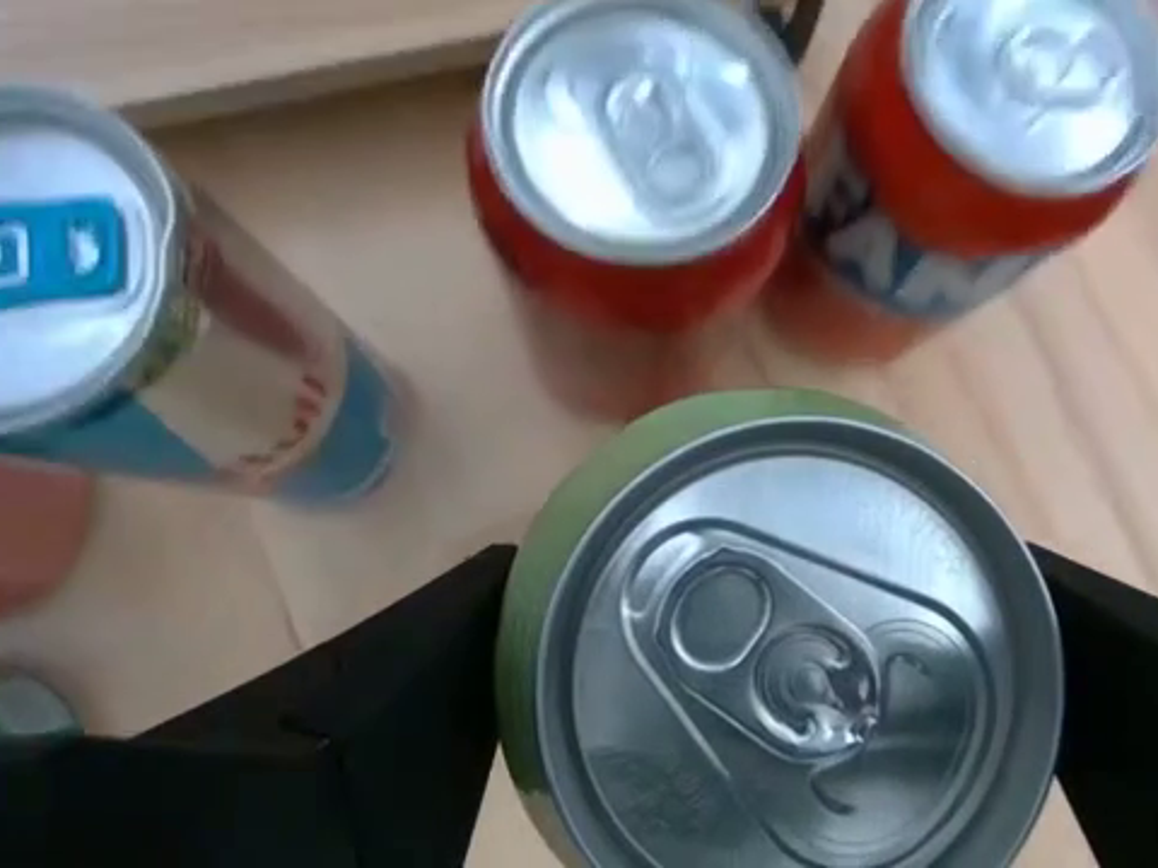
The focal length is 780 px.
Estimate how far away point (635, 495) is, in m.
0.08
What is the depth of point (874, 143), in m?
0.15
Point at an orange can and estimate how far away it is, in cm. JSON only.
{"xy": [999, 104], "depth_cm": 13.9}
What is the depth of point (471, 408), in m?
0.24
